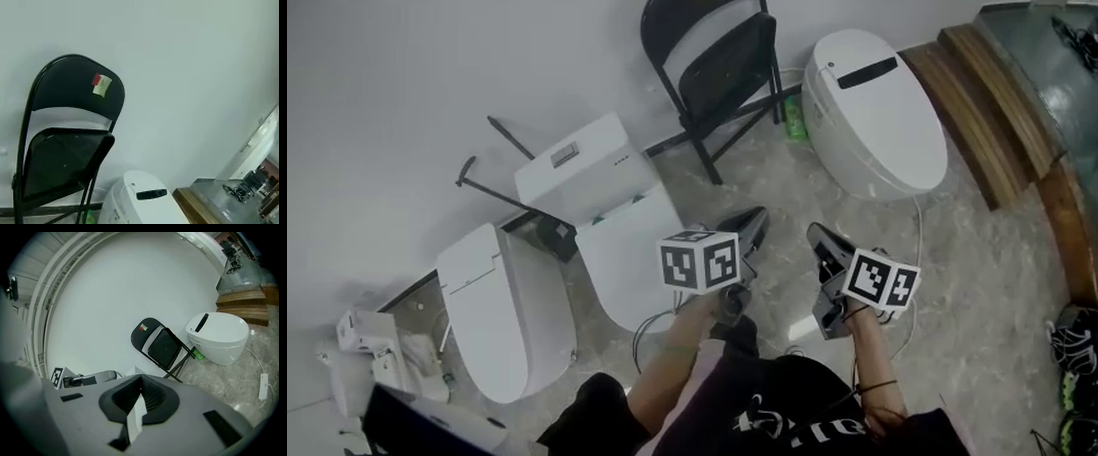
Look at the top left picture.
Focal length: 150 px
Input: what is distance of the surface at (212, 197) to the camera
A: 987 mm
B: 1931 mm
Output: B
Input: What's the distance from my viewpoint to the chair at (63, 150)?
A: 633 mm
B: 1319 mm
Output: A
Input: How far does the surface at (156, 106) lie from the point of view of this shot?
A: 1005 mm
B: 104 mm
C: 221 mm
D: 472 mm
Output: A
